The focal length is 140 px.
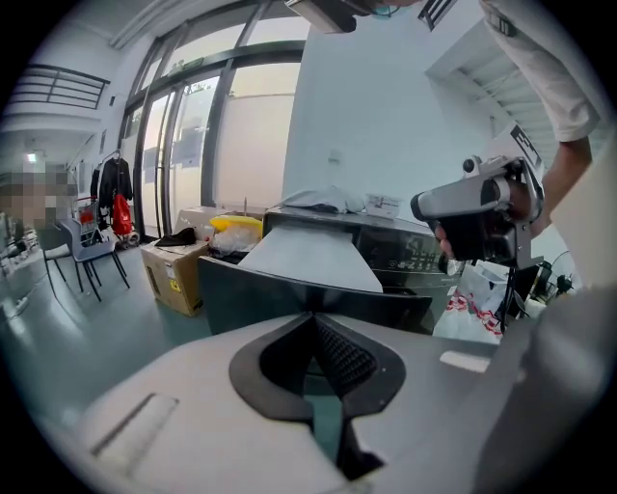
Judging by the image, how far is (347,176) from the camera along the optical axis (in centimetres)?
101.9

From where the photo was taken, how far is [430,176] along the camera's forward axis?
977mm

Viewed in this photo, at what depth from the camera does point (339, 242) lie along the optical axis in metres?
0.250

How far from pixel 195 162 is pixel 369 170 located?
1776 mm

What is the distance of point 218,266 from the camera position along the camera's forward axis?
0.117 meters

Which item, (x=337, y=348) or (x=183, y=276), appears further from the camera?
(x=183, y=276)

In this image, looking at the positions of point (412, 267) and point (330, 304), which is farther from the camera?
point (412, 267)

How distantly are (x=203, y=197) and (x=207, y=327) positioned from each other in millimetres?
1300

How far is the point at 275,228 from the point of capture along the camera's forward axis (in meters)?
0.293

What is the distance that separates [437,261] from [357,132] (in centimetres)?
108.7

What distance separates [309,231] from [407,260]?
0.730 feet

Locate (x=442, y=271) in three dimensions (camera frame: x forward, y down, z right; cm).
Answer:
(29.8, 6.8, 33.8)

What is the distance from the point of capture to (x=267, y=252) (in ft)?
0.605

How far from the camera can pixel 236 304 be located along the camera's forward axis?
4.69 inches

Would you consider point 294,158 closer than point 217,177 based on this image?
Yes

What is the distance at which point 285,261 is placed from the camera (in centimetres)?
16.6

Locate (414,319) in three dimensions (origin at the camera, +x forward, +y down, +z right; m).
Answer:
(0.106, 0.067, 0.092)
